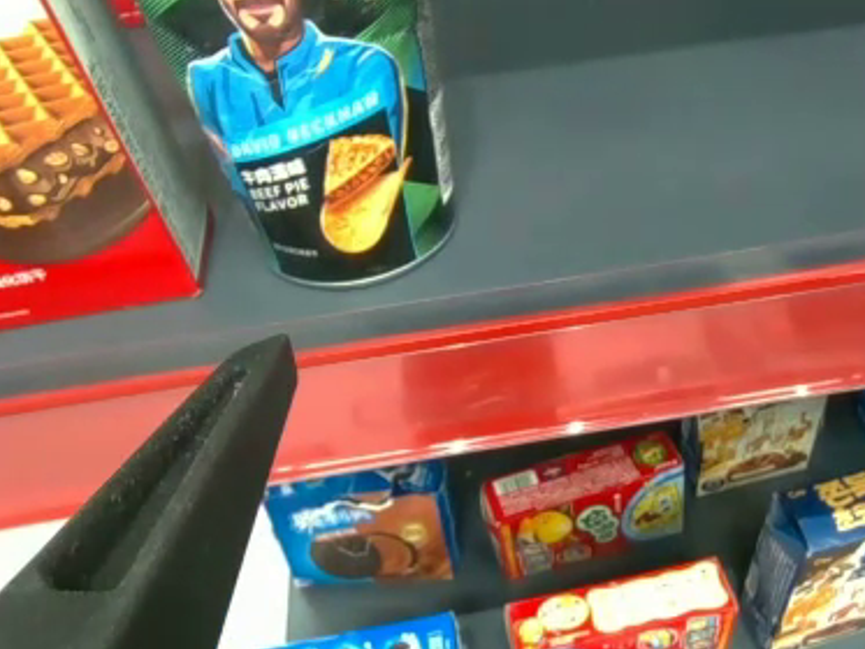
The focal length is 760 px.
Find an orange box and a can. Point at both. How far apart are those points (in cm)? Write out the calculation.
Orange box: at (613, 633), depth ≈ 47.7 cm
Can: at (304, 59), depth ≈ 17.8 cm
Offset in the image plane ≈ 24.5 cm
Depth offset = 47.7 − 17.8 = 29.9 cm
Total distance = √(offset in the image plane² + depth offset²) = √(24.5² + 29.9²) = 38.7 cm
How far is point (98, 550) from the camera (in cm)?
8.4
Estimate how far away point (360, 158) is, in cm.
20.0
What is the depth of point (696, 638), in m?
0.497
